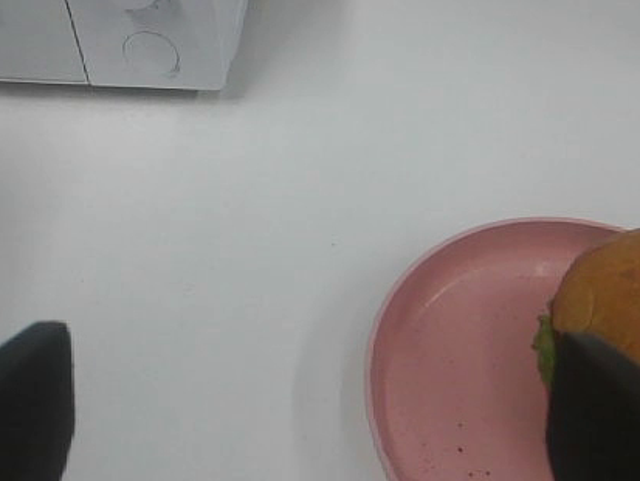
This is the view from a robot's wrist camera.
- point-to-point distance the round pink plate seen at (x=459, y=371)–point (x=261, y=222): 0.147 metres
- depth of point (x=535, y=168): 0.493 metres
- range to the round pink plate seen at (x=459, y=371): 0.391 metres
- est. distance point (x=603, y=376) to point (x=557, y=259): 0.334 metres
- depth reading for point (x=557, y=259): 0.427 metres
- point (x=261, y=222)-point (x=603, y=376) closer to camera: Point (x=603, y=376)
